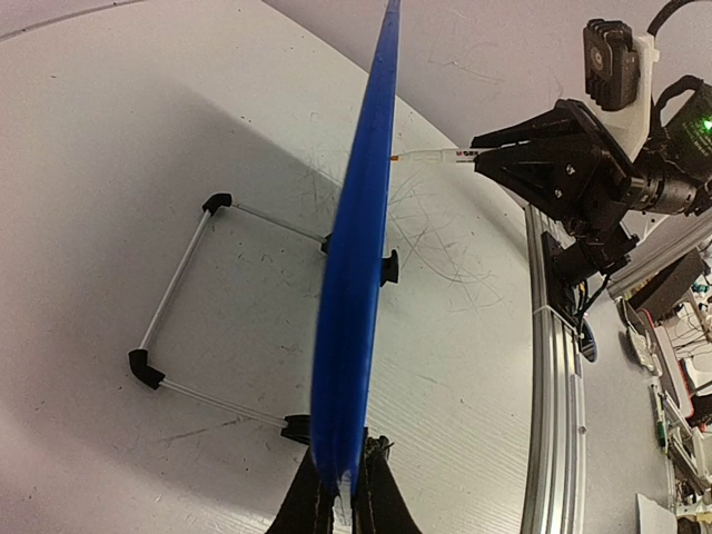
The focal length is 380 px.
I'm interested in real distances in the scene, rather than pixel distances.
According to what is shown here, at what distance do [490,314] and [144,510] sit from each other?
0.390m

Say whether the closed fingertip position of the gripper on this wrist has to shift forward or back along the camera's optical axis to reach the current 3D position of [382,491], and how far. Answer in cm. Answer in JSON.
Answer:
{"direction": "back", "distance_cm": 2.6}

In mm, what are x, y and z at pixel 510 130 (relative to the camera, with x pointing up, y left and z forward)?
(89, -112, 234)

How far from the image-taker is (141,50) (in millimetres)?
341

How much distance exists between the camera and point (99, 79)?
28.7 cm

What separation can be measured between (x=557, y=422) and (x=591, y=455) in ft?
0.326

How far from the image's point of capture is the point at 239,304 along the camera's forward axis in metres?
0.257

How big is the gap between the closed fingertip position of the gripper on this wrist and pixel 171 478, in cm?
14.2

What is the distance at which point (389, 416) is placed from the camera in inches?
10.71

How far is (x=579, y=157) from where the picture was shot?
205 mm

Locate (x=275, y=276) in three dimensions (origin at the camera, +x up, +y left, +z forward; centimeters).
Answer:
(-1.2, 5.4, 28.6)

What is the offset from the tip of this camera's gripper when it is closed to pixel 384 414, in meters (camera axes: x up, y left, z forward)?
(-0.065, -0.028, 0.177)

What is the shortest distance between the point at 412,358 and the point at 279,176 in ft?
0.677

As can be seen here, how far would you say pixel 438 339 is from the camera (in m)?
0.348

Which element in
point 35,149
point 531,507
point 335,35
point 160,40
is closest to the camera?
point 35,149

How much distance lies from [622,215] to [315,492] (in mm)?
252

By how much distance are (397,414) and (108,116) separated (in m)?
0.352

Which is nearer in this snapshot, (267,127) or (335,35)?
(267,127)

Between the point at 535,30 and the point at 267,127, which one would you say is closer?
the point at 267,127

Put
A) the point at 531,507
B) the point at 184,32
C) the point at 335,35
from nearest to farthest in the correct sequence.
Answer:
the point at 531,507, the point at 184,32, the point at 335,35

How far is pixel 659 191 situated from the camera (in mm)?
219

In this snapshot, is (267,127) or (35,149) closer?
(35,149)

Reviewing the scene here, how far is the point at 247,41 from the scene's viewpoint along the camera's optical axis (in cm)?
46.6

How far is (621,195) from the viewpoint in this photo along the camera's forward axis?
0.195 meters

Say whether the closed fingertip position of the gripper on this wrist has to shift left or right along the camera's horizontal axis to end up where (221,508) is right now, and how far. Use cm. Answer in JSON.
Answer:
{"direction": "left", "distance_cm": 7.1}

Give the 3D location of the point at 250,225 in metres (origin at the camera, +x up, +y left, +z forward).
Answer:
(0.028, 0.078, 0.300)

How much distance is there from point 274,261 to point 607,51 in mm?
272
